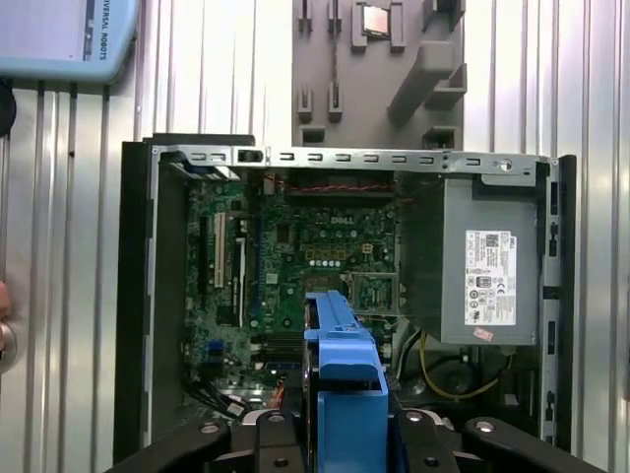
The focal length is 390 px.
Depth check: which is nearer the camera, the spot at [62, 281] or the grey power supply at [489, 266]?

The grey power supply at [489, 266]

does the disk at [346, 373] exceed 300 mm in distance from the camera

Nope

farther from camera: the spot at [279, 122] than the spot at [540, 194]?

Yep

farther from camera: the spot at [50, 116] or the spot at [197, 155]?

The spot at [50, 116]

